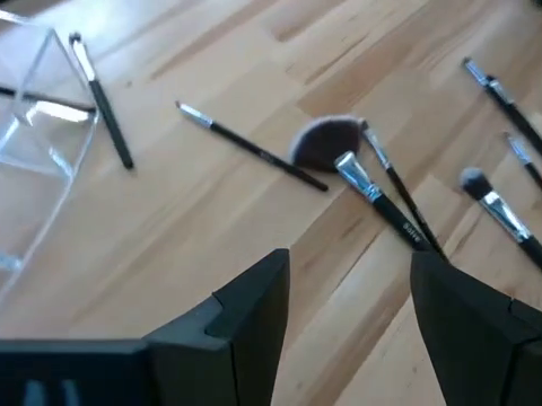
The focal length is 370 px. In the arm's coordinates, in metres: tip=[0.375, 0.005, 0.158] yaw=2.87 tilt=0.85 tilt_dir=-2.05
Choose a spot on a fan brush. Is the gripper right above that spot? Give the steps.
Fan brush: at (328, 142)
Spot straight below the gripper: (289, 339)
Error right in the picture ~ 0.022 m
Error up in the picture ~ 0.146 m
Picture right, in the arm's axes = (cos(yaw), sin(yaw)) = (cos(2.87), sin(2.87)) = (-0.963, 0.268)
Picture up, in the arm's axes = (-sin(yaw), cos(yaw)) = (-0.268, -0.963)
Move = error right * picture right + error up * picture up = 0.022 * (-0.963, 0.268) + 0.146 * (-0.268, -0.963) = (-0.060, -0.135) m
Target = tip + move = (0.375, 0.005) + (-0.060, -0.135) = (0.315, -0.130) m
Distance to move = sqrt((-0.060)**2 + (-0.135)**2) = 0.148 m
Lined up (within 0.02 m)? 0.148 >= 0.02, so no
